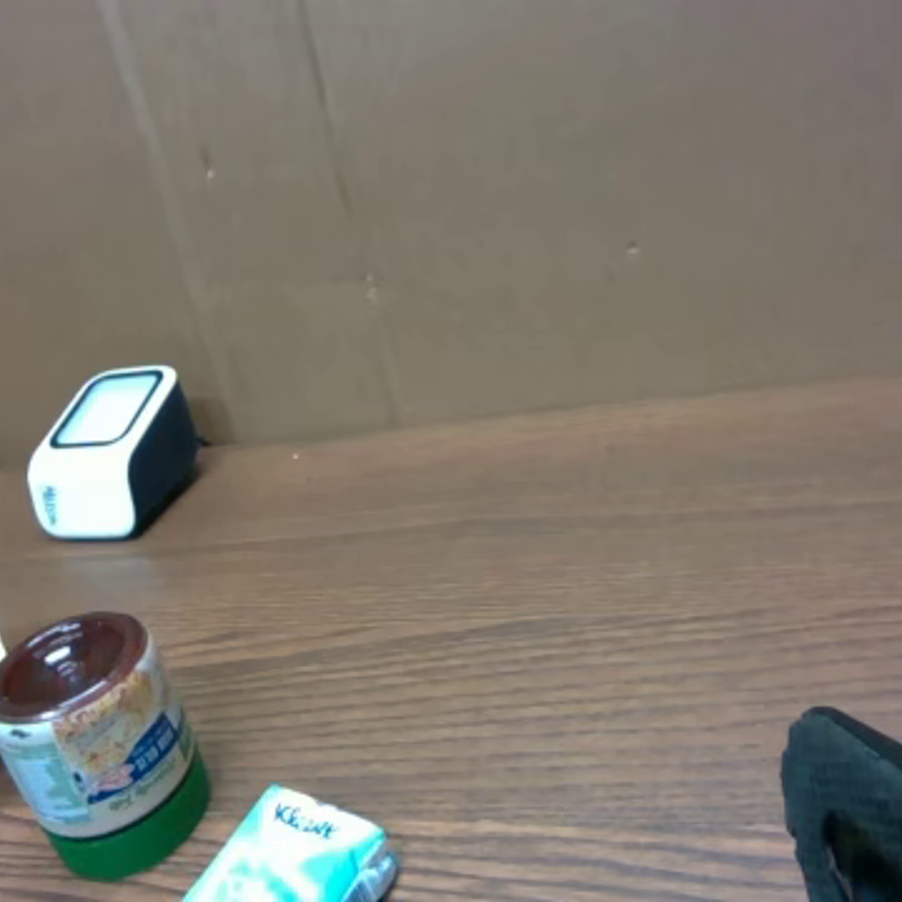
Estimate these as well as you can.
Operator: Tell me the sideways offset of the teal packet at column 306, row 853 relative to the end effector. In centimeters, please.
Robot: left 3.1
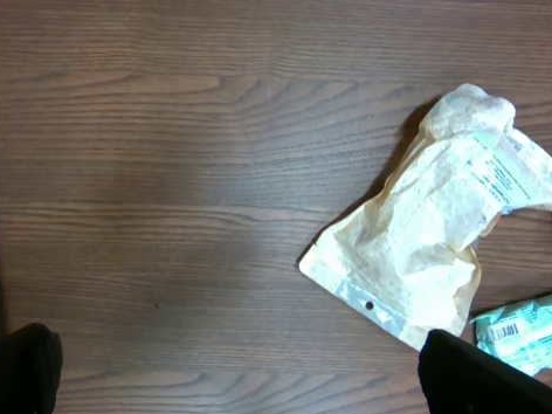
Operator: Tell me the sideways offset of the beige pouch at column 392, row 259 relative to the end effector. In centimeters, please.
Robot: right 13.6
